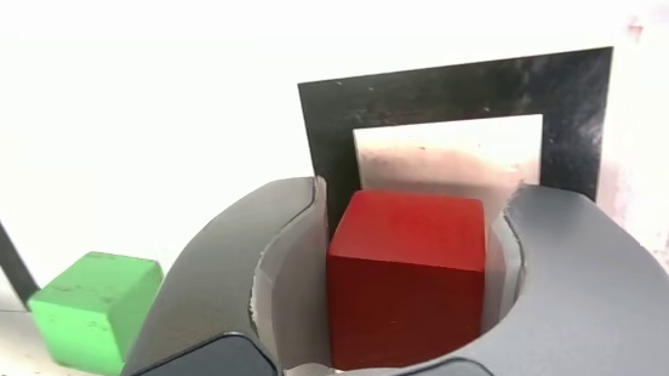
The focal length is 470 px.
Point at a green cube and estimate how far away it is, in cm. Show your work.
Pixel: (91, 311)
Edge pixels: (62, 364), (111, 255)
Size in pixels = sqrt((111 - 62)^2 + (364 - 255)^2) = 120 px
Real size ≈ 5.4 cm
Distance = focal length * real size / size in pixels = 470 * 5.4 / 120 = 21.1 cm
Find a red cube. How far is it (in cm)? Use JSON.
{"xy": [433, 306], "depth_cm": 11.5}
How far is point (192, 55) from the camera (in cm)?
16.8
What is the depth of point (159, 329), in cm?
7.7
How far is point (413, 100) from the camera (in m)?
0.16
